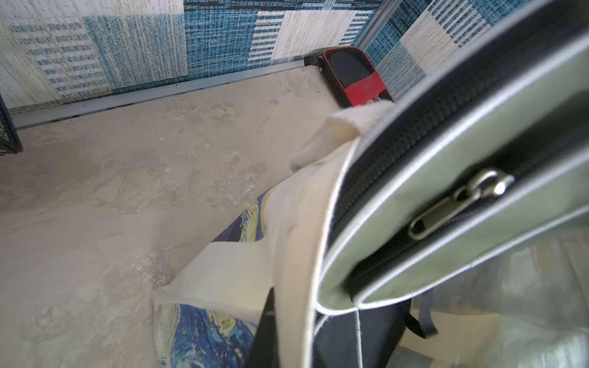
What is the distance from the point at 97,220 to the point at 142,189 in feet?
0.200

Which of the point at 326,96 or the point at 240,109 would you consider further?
the point at 326,96

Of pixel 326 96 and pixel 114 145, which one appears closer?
pixel 114 145

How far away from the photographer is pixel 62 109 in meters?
0.299

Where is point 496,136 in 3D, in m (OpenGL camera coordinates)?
(0.068, 0.013, -0.066)

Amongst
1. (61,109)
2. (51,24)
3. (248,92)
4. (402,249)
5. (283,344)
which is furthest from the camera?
(248,92)

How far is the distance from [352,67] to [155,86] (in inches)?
18.92

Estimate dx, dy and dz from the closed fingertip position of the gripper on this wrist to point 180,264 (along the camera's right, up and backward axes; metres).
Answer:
(-0.143, -0.060, -0.188)

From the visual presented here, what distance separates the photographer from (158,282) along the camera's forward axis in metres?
0.267

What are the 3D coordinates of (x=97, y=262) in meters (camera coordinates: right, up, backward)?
(-0.230, -0.097, -0.253)

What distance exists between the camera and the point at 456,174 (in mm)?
75

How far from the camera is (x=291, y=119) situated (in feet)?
1.471

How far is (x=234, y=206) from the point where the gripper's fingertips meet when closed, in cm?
25.6

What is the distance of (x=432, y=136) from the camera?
0.211ft

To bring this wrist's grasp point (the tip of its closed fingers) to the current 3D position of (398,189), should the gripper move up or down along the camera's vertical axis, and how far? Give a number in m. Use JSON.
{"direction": "up", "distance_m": 0.047}

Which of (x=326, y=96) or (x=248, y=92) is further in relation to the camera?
(x=326, y=96)

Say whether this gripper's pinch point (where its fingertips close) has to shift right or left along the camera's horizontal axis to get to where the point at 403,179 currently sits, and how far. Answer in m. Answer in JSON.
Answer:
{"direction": "right", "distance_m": 0.040}

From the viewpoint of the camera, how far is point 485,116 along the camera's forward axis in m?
0.060

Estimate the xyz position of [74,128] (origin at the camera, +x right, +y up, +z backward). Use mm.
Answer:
(-300, 68, -293)

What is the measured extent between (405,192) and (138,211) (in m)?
0.328

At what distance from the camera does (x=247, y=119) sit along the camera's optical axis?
15.97 inches

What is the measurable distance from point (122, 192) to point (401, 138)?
0.346 m

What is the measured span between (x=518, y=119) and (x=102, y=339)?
37.5cm

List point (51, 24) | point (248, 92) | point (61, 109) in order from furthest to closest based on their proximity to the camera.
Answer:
point (248, 92) → point (61, 109) → point (51, 24)

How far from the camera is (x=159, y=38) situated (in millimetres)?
327

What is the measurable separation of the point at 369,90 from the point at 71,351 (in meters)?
0.689

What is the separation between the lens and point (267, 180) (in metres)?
0.376
